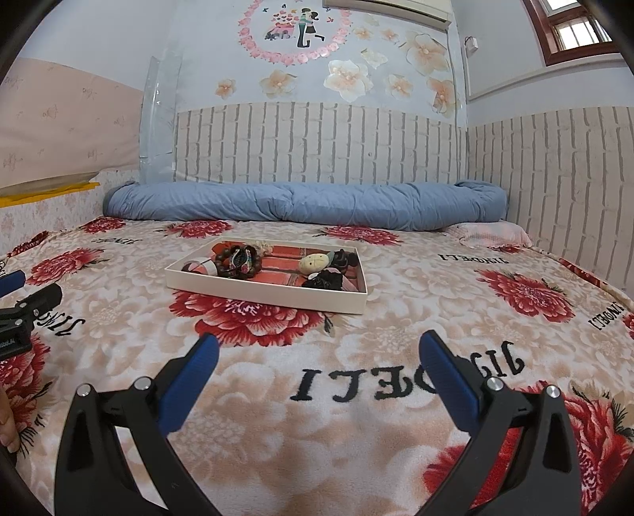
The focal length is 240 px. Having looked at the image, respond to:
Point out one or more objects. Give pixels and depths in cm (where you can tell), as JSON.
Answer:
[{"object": "rolled blue quilt", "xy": [305, 205], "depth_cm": 92.7}, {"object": "shallow cream tray", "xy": [262, 291], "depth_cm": 34.2}, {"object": "white bangle", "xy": [194, 265]}, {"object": "pink pillow", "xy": [495, 232], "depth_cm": 81.0}]

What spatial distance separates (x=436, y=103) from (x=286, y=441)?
166.7 cm

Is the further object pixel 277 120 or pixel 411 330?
pixel 277 120

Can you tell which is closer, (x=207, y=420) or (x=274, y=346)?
(x=207, y=420)

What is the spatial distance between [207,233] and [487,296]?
789 millimetres

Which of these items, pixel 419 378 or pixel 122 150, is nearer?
pixel 419 378

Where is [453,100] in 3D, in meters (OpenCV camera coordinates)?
(0.863, -1.019, 1.129)

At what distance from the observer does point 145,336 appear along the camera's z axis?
0.783 ft

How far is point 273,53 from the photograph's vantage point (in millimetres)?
1045

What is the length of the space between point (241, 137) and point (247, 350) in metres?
1.304

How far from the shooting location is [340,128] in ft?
3.989

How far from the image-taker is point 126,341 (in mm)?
218

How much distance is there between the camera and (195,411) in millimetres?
158

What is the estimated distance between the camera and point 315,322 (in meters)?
0.325

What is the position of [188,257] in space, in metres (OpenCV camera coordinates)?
(-0.250, -0.005, 0.424)

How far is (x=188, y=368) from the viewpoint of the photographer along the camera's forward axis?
77mm

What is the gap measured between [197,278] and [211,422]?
0.791ft

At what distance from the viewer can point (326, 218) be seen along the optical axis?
930 mm
